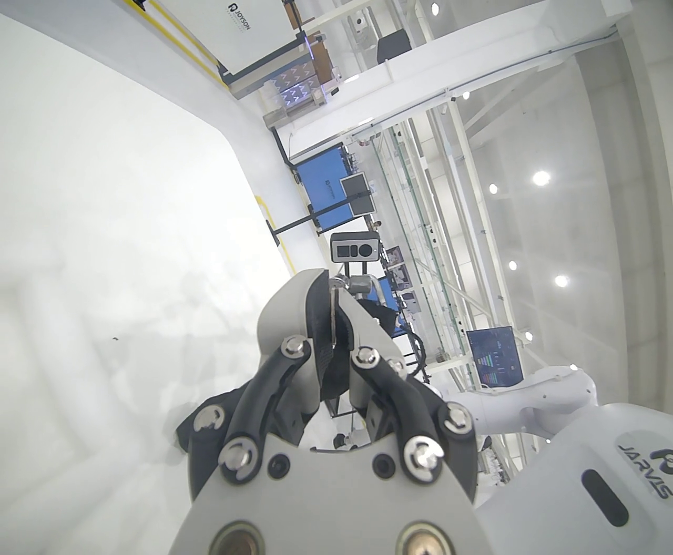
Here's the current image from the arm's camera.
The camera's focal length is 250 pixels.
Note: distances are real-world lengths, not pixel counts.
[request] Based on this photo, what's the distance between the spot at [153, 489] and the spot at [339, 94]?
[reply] ~4.872 m
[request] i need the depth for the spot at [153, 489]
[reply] 0.201 m from the camera.
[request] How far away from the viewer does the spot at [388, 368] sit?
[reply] I'd say 0.084 m.
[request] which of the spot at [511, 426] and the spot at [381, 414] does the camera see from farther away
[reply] The spot at [511, 426] is deeper.
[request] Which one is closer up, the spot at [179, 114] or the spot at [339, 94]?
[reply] The spot at [179, 114].
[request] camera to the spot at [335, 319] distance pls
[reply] Close to 0.127 m.
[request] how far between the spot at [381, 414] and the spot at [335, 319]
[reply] roughly 0.054 m
